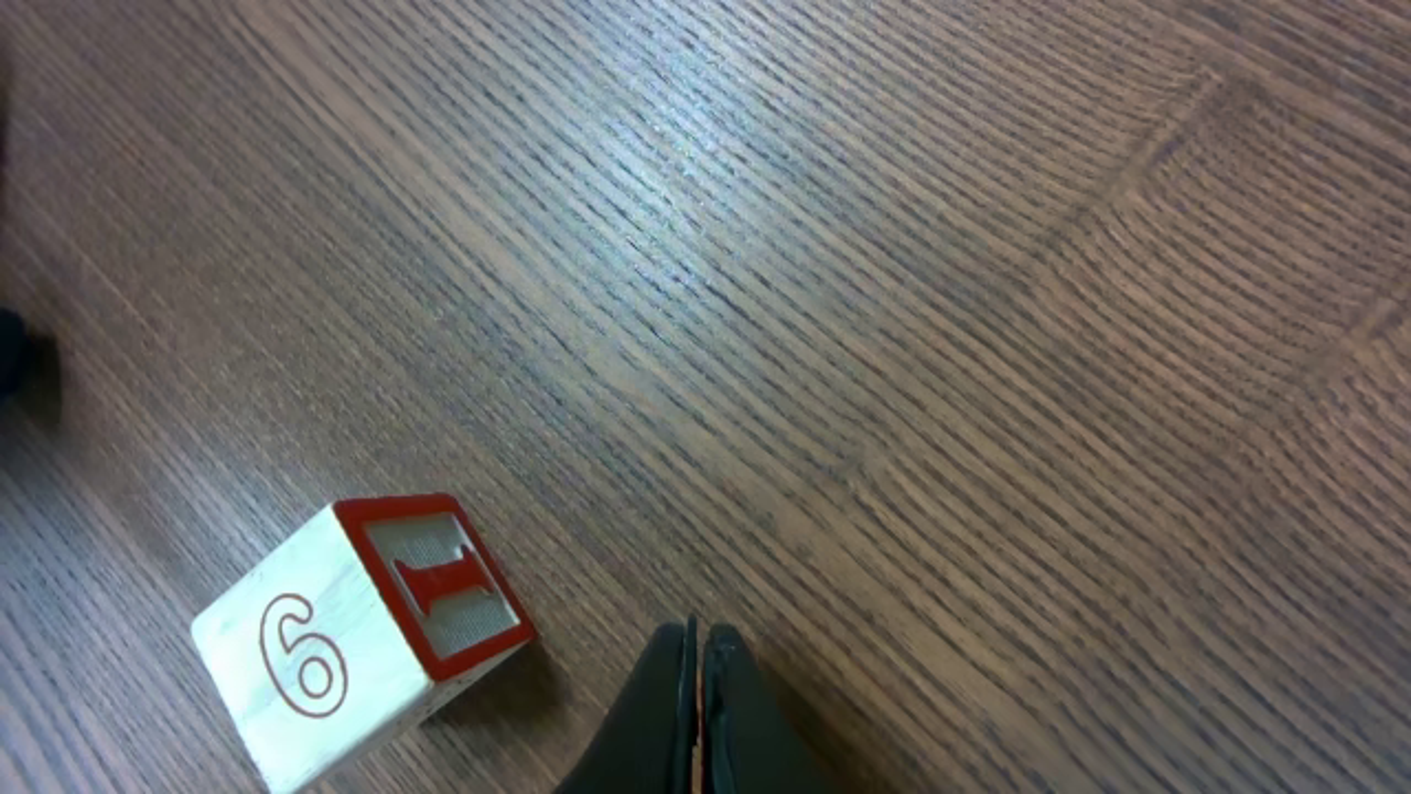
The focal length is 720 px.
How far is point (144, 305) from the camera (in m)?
0.150
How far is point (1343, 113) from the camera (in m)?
0.100
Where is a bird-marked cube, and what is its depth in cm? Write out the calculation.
Location: (369, 618)
Opposite edges: (296, 533), (411, 724)
Size in the image = √((411 − 296)² + (724 − 533)²) = 223 px
Actual size ≈ 3.1 cm
Distance from the camera = focal length × actual size ÷ size in the image = 720 × 3.1 ÷ 223 = 10.0 cm
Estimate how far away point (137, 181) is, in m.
0.153
